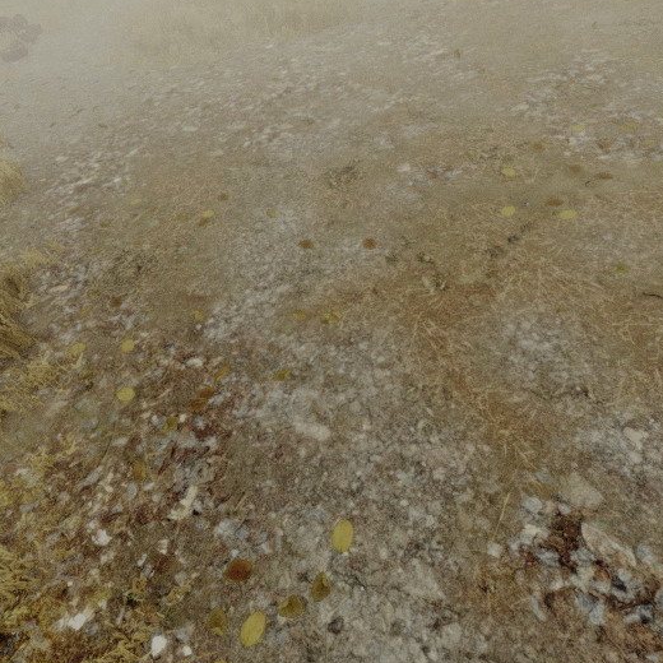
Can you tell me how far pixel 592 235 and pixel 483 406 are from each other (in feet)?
5.64

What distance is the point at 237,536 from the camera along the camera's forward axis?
2.15 m

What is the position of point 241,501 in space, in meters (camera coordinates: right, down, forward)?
(-0.50, 0.96, 2.26)

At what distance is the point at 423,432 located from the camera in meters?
2.30

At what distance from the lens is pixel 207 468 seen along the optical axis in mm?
2438

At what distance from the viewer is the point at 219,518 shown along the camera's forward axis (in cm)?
223

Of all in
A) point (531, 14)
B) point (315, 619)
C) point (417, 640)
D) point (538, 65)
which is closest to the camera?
point (417, 640)

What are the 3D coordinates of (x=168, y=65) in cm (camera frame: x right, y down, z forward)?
(-294, -481, 778)

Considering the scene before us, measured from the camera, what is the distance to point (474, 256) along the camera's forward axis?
313 cm

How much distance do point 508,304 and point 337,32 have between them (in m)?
6.66

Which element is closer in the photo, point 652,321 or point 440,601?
point 440,601

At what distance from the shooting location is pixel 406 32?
21.5ft

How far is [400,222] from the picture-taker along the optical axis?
3571 mm

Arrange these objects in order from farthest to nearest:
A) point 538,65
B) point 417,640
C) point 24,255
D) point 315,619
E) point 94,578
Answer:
point 538,65 > point 24,255 > point 94,578 > point 315,619 > point 417,640

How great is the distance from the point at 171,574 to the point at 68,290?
115 inches

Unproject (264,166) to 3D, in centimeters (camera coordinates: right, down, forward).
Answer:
(-74, -183, 468)

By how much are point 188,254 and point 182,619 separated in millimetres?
2929

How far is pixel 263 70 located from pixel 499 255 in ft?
18.1

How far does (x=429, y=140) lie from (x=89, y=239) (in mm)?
3695

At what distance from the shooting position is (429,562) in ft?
6.18

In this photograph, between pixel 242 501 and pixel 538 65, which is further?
pixel 538 65

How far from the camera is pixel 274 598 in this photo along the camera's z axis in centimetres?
192

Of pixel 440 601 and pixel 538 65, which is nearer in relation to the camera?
pixel 440 601
